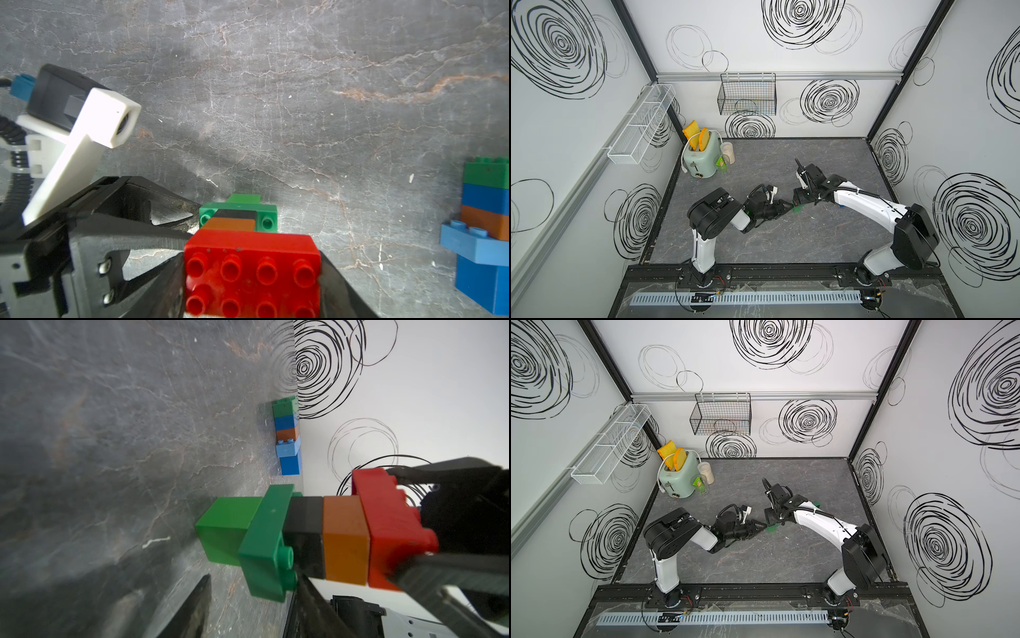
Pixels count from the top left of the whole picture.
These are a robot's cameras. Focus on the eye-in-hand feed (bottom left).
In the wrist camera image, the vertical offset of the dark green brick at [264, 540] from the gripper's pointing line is 2cm up.
